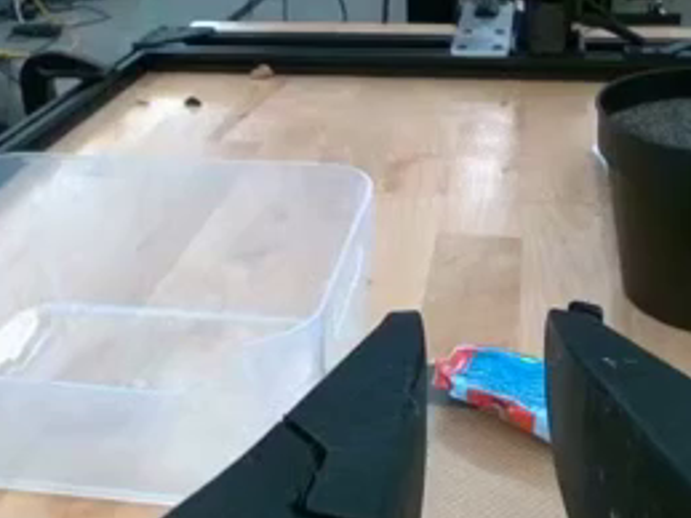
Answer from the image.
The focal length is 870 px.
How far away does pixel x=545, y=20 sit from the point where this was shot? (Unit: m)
0.726 m
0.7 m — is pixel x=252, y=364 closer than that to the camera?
yes
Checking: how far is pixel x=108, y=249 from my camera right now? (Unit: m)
0.483 m
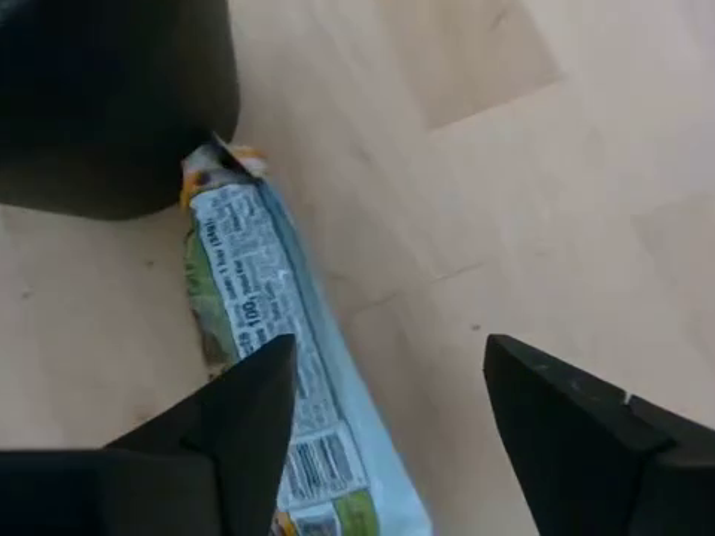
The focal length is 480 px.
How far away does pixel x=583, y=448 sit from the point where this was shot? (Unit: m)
0.071 m
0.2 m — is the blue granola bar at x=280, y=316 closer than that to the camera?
yes
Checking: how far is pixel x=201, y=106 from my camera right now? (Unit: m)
0.117 m
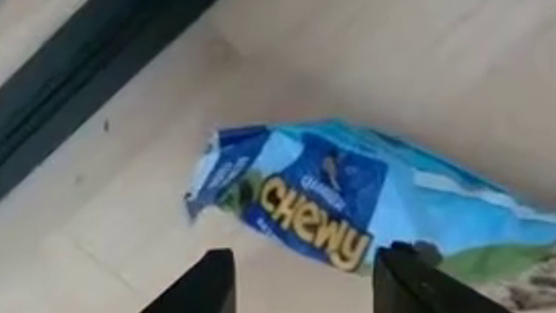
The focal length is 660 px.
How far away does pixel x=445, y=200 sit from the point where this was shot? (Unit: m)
0.168 m
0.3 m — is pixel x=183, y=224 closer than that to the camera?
yes
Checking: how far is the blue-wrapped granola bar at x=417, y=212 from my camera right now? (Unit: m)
0.165 m
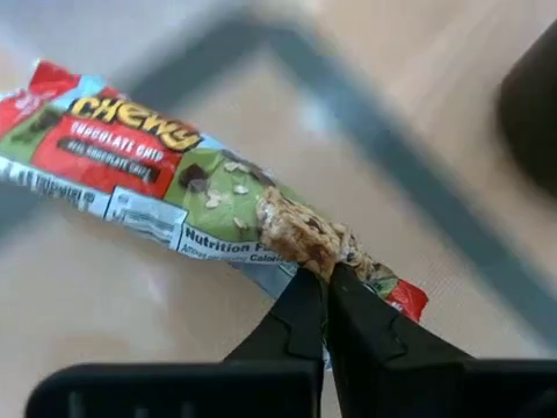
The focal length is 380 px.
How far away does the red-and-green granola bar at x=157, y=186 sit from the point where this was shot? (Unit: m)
0.102 m
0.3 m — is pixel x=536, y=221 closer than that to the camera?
yes
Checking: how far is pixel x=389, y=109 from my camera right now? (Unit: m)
0.169 m
